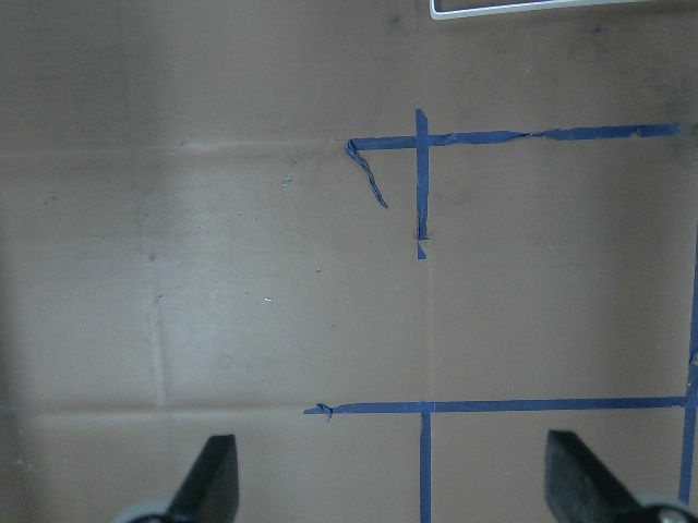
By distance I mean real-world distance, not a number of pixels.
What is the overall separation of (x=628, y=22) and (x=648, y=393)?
32.3 centimetres

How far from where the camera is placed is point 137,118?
440 mm

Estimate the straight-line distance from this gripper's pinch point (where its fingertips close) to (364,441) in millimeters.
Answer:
339

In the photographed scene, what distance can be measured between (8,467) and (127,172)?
32.3 centimetres

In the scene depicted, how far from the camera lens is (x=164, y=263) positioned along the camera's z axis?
46.0cm

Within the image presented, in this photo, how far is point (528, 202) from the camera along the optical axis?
0.438 m

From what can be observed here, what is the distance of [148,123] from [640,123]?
419 millimetres

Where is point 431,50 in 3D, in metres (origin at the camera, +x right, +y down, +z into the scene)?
(0.067, -0.176, 0.422)

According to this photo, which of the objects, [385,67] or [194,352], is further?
[194,352]

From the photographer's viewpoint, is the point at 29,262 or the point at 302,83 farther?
the point at 29,262

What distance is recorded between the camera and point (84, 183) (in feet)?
1.480

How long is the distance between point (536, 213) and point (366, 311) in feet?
0.561

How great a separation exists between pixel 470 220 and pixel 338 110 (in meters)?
0.148

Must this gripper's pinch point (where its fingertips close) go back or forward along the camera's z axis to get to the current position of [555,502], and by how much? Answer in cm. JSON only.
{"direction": "back", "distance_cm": 2.1}

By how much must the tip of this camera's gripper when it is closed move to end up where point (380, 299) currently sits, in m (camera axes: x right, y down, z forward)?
(0.014, -0.024, 0.297)

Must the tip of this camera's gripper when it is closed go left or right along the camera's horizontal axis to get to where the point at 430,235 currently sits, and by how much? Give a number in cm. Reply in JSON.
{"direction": "right", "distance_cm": 5.8}

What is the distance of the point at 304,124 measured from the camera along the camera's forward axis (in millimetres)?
436

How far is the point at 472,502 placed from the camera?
1.590 ft

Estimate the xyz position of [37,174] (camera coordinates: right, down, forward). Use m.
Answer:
(-0.280, -0.078, 0.452)

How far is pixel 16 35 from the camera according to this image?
0.433m

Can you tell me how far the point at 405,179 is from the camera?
1.442 ft

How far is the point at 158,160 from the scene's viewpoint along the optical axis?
44.5 centimetres

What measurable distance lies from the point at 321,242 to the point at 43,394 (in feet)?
1.012

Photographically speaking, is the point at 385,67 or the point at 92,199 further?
the point at 92,199

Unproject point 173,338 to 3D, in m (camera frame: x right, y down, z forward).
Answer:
(-0.165, 0.071, 0.471)
